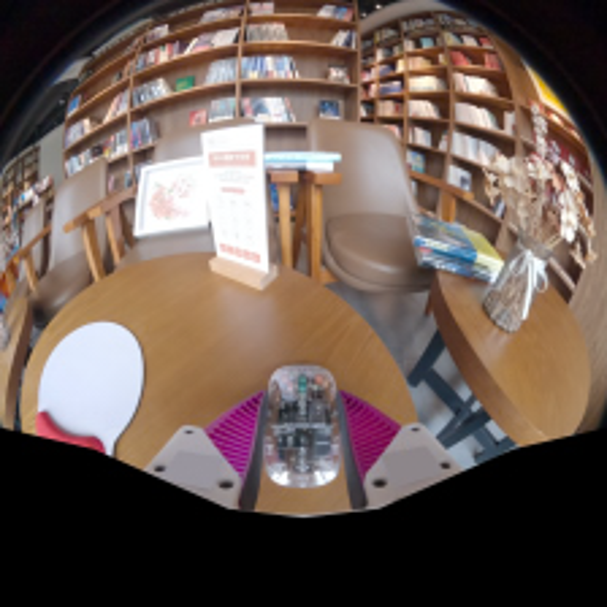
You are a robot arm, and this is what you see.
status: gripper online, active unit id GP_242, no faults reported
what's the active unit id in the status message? GP_242
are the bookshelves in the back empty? no, they hold lots of books.
Identify whichever of the round wooden table at 218,331 and the spot at pixel 331,275 lies farther from the camera. The spot at pixel 331,275
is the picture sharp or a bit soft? it's a bit soft and low-res, so fine details like small print are hard to read.
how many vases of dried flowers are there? just one
